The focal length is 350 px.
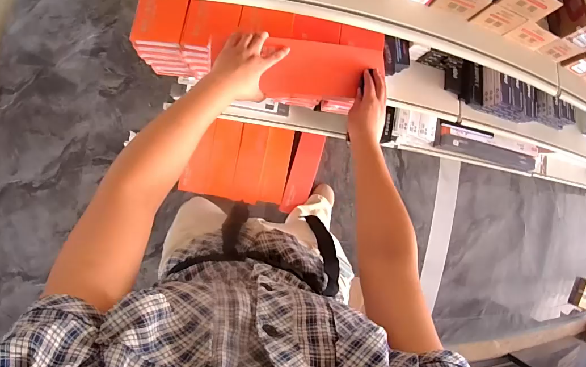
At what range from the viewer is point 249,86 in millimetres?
522

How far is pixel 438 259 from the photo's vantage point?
161.9 centimetres

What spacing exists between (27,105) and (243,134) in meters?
1.004

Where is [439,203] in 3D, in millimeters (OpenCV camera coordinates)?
(724, 109, 1608)

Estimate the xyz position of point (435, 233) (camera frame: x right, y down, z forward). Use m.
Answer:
(0.705, 0.253, 1.602)

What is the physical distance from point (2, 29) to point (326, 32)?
1738 millimetres

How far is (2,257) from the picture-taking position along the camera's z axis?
1205 mm

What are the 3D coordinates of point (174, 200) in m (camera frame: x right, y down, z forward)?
(-0.476, 0.072, 1.350)

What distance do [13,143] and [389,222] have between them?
1.643 m

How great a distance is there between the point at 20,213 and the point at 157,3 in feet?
4.152

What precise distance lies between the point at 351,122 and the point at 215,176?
0.844 m

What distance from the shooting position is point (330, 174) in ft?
4.894

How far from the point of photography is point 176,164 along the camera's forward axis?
403 millimetres

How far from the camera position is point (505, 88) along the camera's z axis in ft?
2.815

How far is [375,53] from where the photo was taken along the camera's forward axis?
681 millimetres

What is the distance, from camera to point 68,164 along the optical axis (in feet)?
4.172

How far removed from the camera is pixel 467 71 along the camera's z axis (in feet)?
3.047

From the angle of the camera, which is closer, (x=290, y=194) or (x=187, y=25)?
(x=187, y=25)

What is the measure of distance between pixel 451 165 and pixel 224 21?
1.423 metres
